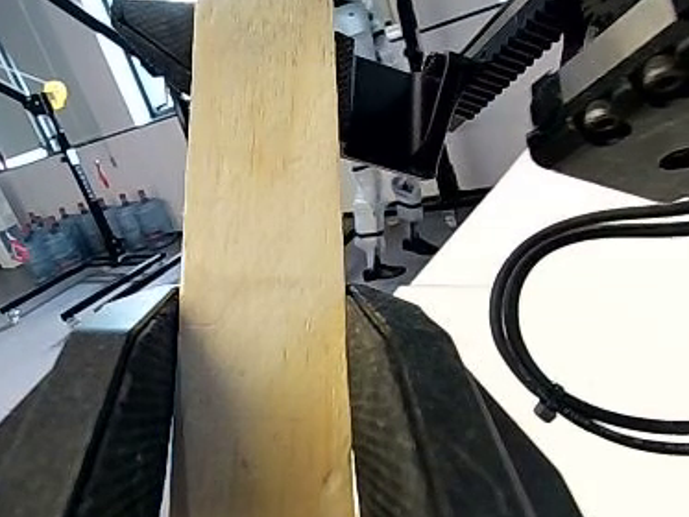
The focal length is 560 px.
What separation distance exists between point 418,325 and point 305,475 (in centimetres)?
2.9

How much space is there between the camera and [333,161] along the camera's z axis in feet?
0.349

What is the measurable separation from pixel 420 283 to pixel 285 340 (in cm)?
73.7

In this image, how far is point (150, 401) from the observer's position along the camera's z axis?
0.075 m

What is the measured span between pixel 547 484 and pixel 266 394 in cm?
4.4

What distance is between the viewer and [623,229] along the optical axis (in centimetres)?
19.1

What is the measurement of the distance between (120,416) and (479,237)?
0.863 meters

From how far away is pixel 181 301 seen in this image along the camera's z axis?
94 millimetres

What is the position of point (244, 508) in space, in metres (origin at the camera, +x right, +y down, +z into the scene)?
(-0.015, 0.038, 0.085)

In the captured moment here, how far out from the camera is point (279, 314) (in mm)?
95

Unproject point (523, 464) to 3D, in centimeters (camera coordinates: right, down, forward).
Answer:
(1.9, 2.2, 6.3)

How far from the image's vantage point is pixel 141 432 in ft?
0.230

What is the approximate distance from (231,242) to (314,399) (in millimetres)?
31

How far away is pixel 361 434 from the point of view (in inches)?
3.19

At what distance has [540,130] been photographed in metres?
0.133

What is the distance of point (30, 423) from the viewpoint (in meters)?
0.059

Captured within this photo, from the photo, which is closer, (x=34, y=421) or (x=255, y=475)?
(x=34, y=421)

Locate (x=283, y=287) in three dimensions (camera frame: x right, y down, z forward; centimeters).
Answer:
(-1.1, 0.5, 9.6)

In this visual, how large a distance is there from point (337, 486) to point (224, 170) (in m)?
0.058
